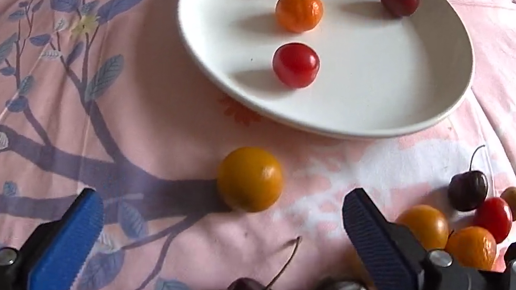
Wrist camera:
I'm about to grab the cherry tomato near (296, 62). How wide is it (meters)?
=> 0.032 meters.
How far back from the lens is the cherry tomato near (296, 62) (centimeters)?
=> 20.8 centimeters.
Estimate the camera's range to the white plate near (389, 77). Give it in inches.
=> 9.1 inches.
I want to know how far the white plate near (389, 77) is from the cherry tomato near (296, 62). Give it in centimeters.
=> 8.7 centimeters.
